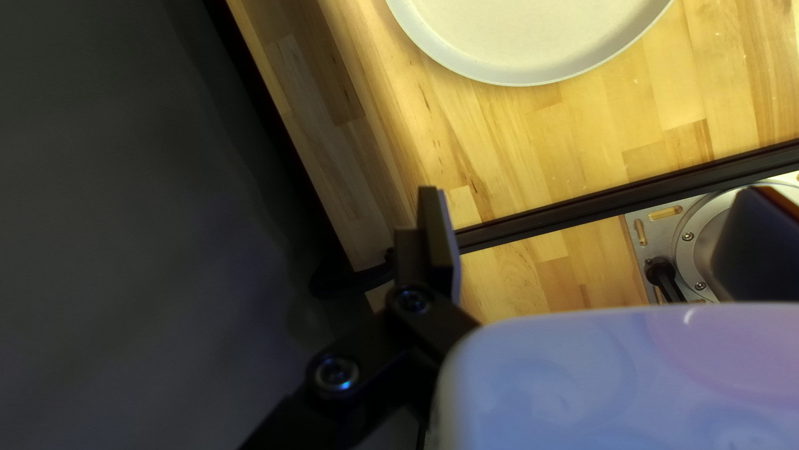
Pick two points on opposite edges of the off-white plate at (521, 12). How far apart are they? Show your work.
Real size ~ 21.4 cm
Edges: (393, 14), (661, 14)
Size in pixels = 661 - 393 = 268 px
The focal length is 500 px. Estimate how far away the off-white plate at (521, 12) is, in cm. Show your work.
Depth = focal length * real size / size in pixels = 500 * 21.4 / 268 = 39.9 cm
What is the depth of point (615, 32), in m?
0.41
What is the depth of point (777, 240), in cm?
12.6
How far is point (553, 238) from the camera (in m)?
0.49
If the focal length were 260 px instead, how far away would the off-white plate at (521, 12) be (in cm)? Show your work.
Depth = focal length * real size / size in pixels = 260 * 21.4 / 268 = 20.8 cm
